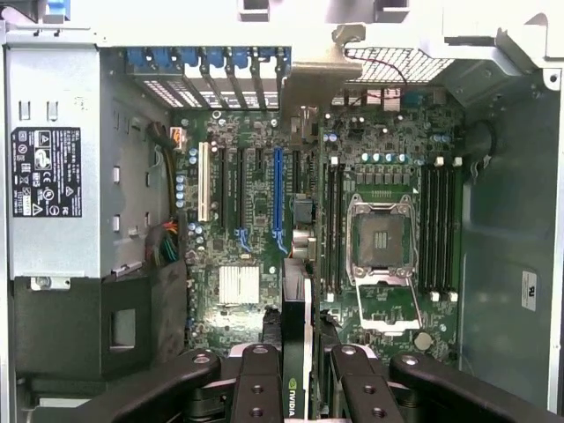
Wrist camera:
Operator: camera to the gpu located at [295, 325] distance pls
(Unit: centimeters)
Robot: 12.9 centimeters
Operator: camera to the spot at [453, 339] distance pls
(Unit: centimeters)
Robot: 39.2 centimeters
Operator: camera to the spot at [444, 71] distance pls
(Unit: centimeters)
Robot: 31.2 centimeters
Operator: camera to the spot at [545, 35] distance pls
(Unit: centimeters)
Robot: 23.7 centimeters
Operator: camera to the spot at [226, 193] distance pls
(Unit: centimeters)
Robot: 38.6 centimeters
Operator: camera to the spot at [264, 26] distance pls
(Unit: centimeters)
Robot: 23.5 centimeters
